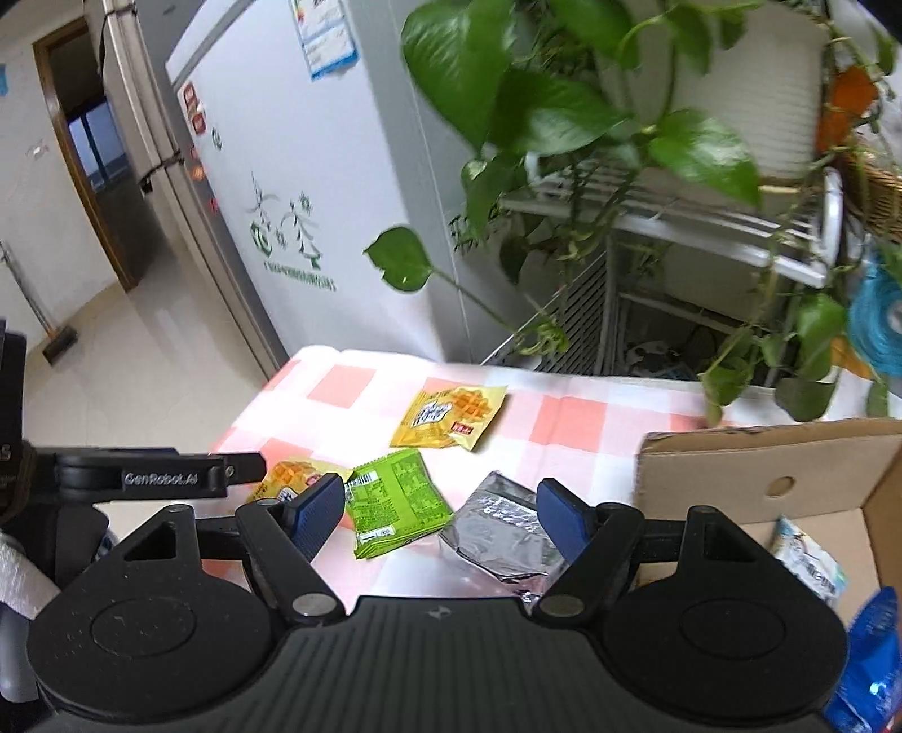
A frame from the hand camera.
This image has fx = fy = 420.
<question>To push the green packet seen at (395,497) away from the leafy trailing plant seen at (564,113), should I put my hand on the right or left side of the green packet seen at (395,497), as seen from the camera?
[A] right
[B] left</question>
<answer>[A]</answer>
<question>Suppose the lens is sharp at the distance of the green packet seen at (395,497). Is the leafy trailing plant seen at (564,113) blurry from being behind the focus or in front of the focus?
[A] behind the focus
[B] in front of the focus</question>
<answer>[B]</answer>
<question>If the robot exchanged the positions of the green packet seen at (395,497) and the leafy trailing plant seen at (564,113), would the green packet seen at (395,497) appear on the left or right of the leafy trailing plant seen at (564,113)?
[A] right
[B] left</question>
<answer>[A]</answer>
